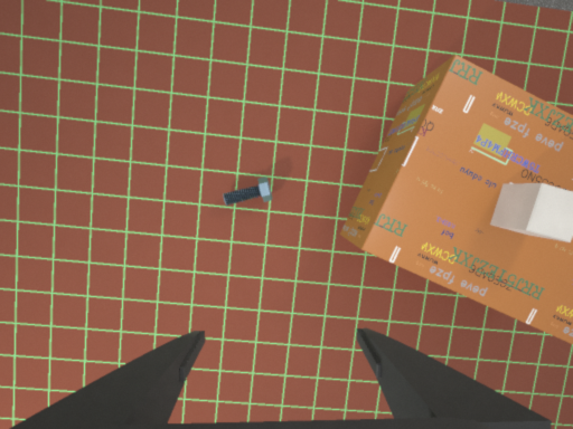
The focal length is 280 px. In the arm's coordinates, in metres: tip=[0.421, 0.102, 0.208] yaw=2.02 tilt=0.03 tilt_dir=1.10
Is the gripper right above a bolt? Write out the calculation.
Bolt: at (250, 192)
Where the gripper would land: (278, 253)
Error right in the picture ≈ -0.032 m
Error up in the picture ≈ 0.076 m
Picture right, in the arm's axes = (cos(yaw), sin(yaw)) = (cos(2.02), sin(2.02)) = (-0.434, 0.901)
Picture up, in the arm's axes = (-sin(yaw), cos(yaw)) = (-0.901, -0.434)
Move = error right × picture right + error up × picture up = -0.032 × (-0.434, 0.901) + 0.076 × (-0.901, -0.434) = (-0.055, -0.062) m
New position = tip + move = (0.421, 0.102) + (-0.055, -0.062) = (0.366, 0.040) m
Length of the move = √((-0.055)² + (-0.062)²) = 0.083 m
Lined up (within 0.02 m)? 0.083 ≥ 0.02, so no
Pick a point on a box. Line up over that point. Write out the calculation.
Box: at (459, 190)
Where the gripper would land: (278, 253)
Error right in the picture ≈ 0.168 m
Error up in the picture ≈ 0.078 m
Picture right, in the arm's axes = (cos(yaw), sin(yaw)) = (cos(2.02), sin(2.02)) = (-0.434, 0.901)
Picture up, in the arm's axes = (-sin(yaw), cos(yaw)) = (-0.901, -0.434)
Move = error right × picture right + error up × picture up = 0.168 × (-0.434, 0.901) + 0.078 × (-0.901, -0.434) = (-0.143, 0.118) m
New position = tip + move = (0.421, 0.102) + (-0.143, 0.118) = (0.278, 0.220) m
Length of the move = √((-0.143)² + 0.118²) = 0.185 m
Already lined up (within 0.02 m)? 0.185 ≥ 0.02, so no
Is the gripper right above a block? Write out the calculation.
Block: at (535, 210)
Where the gripper would land: (278, 253)
Error right in the picture ≈ 0.204 m
Error up in the picture ≈ 0.062 m
Picture right, in the arm's axes = (cos(yaw), sin(yaw)) = (cos(2.02), sin(2.02)) = (-0.434, 0.901)
Picture up, in the arm's axes = (-sin(yaw), cos(yaw)) = (-0.901, -0.434)
Move = error right × picture right + error up × picture up = 0.204 × (-0.434, 0.901) + 0.062 × (-0.901, -0.434) = (-0.144, 0.157) m
New position = tip + move = (0.421, 0.102) + (-0.144, 0.157) = (0.277, 0.259) m
Length of the move = √((-0.144)² + 0.157²) = 0.213 m
Lined up (within 0.02 m)? 0.213 ≥ 0.02, so no
